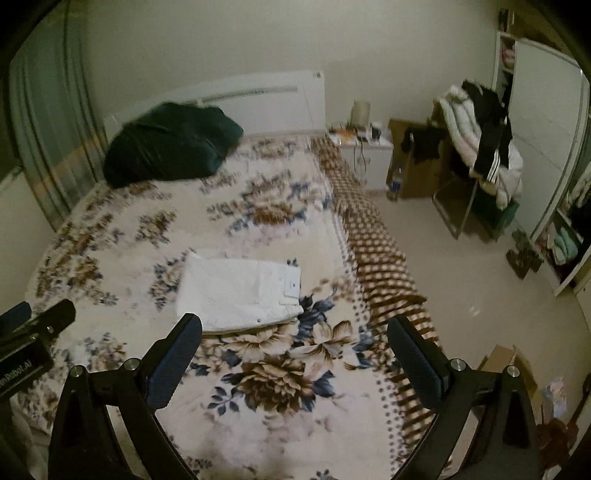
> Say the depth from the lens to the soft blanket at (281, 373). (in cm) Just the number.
40.4
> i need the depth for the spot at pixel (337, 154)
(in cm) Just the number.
110.4
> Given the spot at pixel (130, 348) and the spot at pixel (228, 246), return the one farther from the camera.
spot at pixel (228, 246)
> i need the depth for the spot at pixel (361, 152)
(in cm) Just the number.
131.3
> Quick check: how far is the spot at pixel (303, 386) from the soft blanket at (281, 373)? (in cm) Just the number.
5.2
